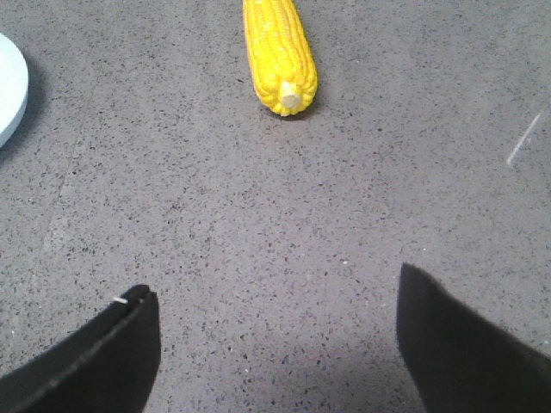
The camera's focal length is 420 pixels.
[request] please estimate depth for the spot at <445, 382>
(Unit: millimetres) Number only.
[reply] 91
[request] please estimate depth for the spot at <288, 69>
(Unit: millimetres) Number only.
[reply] 315
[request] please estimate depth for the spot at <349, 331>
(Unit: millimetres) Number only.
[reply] 253
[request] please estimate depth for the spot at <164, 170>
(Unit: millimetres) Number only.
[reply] 317
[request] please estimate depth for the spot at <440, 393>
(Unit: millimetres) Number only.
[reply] 94
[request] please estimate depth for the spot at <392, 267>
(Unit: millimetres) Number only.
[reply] 275
